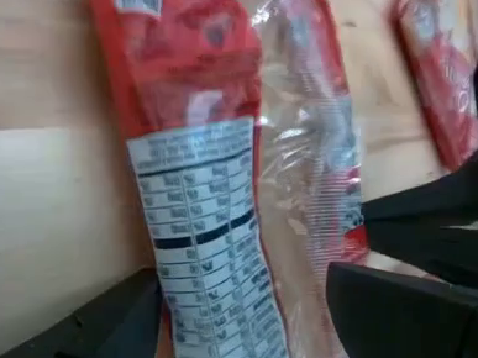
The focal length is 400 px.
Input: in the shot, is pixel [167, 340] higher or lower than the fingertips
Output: lower
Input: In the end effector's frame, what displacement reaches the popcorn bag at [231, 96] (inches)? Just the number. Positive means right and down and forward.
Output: [-0.1, -1.9, 0.5]
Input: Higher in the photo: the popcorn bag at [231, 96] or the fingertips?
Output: the popcorn bag at [231, 96]
